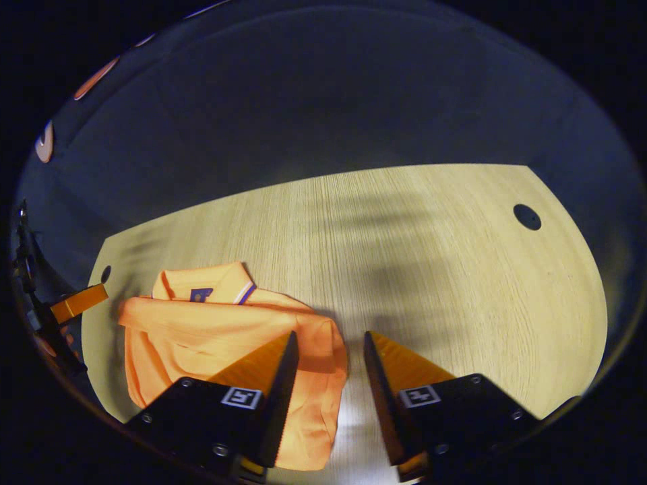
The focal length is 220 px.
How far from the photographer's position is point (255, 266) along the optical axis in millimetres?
241

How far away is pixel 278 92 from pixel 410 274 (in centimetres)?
26.2

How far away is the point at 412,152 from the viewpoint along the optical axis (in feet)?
0.890

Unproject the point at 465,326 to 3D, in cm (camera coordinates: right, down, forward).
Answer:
(13.1, 8.7, 15.4)

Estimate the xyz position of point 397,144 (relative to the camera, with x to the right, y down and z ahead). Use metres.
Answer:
(0.101, -0.154, 0.259)

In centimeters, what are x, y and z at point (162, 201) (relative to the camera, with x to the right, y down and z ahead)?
(-30.6, -9.1, 32.2)

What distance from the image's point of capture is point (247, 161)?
0.274m

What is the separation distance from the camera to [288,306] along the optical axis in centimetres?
20.1

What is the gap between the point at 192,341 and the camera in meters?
0.181

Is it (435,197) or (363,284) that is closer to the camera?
(363,284)

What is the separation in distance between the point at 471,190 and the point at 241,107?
33.1 cm

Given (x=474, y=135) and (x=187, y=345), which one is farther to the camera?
(x=474, y=135)

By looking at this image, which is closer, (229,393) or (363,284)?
(229,393)

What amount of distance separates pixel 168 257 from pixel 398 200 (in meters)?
0.355

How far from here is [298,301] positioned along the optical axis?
8.11 inches

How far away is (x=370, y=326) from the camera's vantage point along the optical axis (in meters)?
0.177

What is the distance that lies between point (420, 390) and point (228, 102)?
1.043 ft

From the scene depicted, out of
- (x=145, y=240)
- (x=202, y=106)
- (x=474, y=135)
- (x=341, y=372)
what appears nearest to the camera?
(x=341, y=372)

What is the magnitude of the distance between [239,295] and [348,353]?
126 mm

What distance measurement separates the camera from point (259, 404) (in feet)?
0.198

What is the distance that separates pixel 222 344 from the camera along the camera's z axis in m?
0.178

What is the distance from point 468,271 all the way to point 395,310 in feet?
0.303

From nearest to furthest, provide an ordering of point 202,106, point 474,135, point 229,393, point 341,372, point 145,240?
point 229,393, point 341,372, point 202,106, point 474,135, point 145,240
